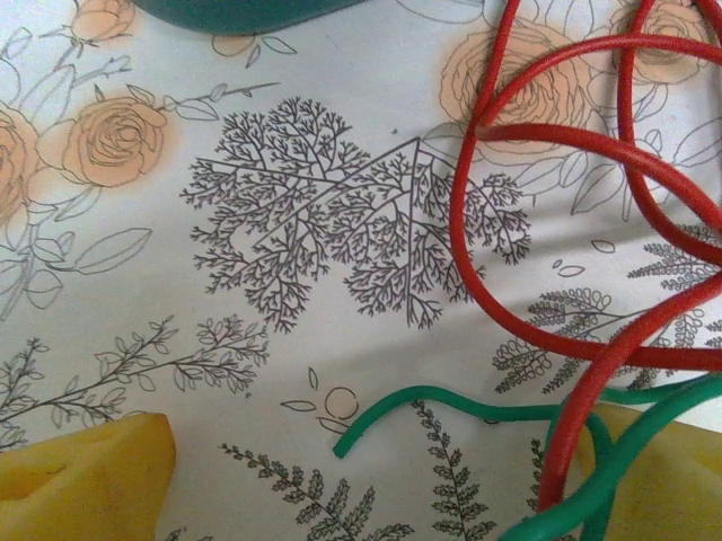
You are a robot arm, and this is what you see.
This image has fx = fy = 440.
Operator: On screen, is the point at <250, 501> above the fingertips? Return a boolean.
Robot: False.
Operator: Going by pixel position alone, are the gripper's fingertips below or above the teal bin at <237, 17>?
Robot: In the image, the gripper's fingertips are below the teal bin at <237, 17>.
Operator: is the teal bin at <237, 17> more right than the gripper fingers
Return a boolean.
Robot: False
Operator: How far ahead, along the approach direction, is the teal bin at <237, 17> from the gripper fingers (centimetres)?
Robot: Around 5.4 centimetres forward.
